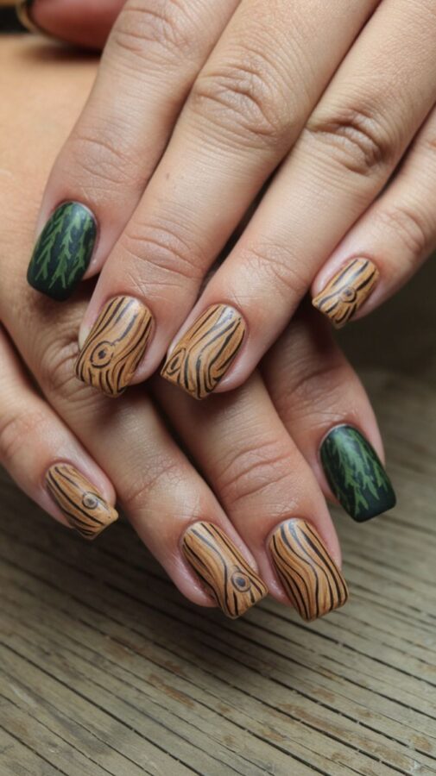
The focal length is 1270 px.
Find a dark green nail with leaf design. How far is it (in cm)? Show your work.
Position in the image: (63, 251)
Endpoints: (47, 295), (80, 204)
Span in the image = sqrt((80 - 47)^2 + (295 - 204)^2) = 97 px
Real span ≈ 1.5 cm
Depth = focal length * real span / span in the image = 1270 * 1.5 / 97 = 19.6 cm
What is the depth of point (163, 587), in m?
0.207
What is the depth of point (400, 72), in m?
0.191
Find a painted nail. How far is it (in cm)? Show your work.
Position in the image: (306, 570)
Endpoints: (284, 522), (327, 613)
Span in the image = sqrt((327 - 284)^2 + (613 - 522)^2) = 101 px
Real span ≈ 1.5 cm
Depth = focal length * real span / span in the image = 1270 * 1.5 / 101 = 18.9 cm
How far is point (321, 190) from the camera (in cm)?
19.2
